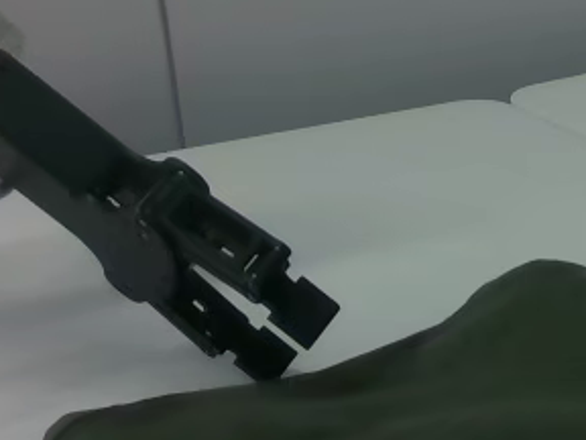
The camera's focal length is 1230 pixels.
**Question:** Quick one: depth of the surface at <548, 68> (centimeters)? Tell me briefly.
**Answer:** I'd say 97.3 centimeters.

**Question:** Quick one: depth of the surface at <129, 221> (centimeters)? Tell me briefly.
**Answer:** I'd say 48.6 centimeters.

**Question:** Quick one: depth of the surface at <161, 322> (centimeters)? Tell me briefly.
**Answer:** I'd say 57.4 centimeters.

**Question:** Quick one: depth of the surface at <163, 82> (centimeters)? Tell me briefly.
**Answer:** I'd say 89.9 centimeters.

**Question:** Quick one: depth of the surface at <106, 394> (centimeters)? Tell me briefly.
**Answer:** I'd say 51.6 centimeters.

